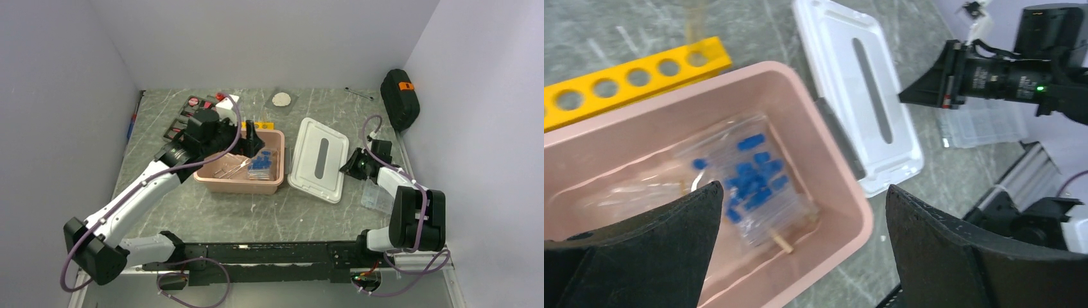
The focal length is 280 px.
Horizontally speaking, is the tan wooden clamp at [784, 242] right of the tool tip? Answer: no
Horizontally speaking, is the pink bin at [640, 138] right of the tool tip? Answer: no
Horizontally speaking, is the yellow test-tube rack at [627, 77] right of the tool tip? Answer: no
Along the gripper's pointing direction, how far is the fingertip plane from the tan wooden clamp at [784, 242] (inches)? Answer: about 2 inches
Determine the axial distance between the fingertips and the yellow test-tube rack at [627, 77]. Give it in inches. Answer: about 6 inches
